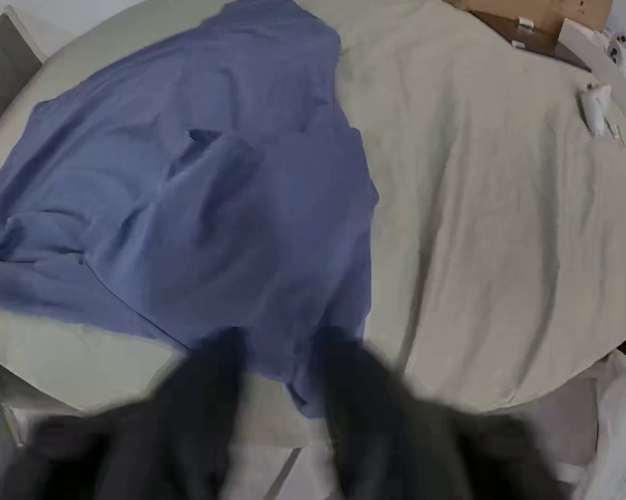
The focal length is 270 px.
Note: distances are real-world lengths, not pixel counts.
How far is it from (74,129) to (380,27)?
0.49m

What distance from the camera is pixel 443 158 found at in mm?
210

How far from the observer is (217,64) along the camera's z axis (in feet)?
0.91

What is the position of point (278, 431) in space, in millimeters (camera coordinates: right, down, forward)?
(-18, 116, 148)

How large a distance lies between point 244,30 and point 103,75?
0.29 m

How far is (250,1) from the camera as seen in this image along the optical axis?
14.07 inches

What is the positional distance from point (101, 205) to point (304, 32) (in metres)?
0.34

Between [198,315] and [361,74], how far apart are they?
0.28m

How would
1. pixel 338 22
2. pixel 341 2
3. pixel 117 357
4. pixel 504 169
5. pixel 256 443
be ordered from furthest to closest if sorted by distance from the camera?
pixel 341 2, pixel 338 22, pixel 504 169, pixel 117 357, pixel 256 443

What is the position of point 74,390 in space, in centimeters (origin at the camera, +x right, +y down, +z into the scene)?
(-19.5, 12.9, 15.1)

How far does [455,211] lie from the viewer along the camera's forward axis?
0.19 metres

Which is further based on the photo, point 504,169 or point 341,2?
point 341,2

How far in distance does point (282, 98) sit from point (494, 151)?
0.707 feet

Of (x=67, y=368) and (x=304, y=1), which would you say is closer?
(x=67, y=368)

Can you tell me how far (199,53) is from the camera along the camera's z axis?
0.993 feet

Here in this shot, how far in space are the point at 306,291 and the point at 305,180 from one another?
81 mm

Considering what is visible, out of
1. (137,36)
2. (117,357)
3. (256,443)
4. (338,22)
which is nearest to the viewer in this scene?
(256,443)

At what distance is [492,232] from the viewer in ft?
0.60

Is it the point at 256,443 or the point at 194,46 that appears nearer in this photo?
the point at 256,443

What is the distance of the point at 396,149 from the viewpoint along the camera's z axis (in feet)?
0.71

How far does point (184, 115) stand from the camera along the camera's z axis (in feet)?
0.81

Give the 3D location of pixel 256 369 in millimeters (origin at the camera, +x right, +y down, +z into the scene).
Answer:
(-30, 67, 140)

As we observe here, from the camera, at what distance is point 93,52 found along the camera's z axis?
0.42 metres
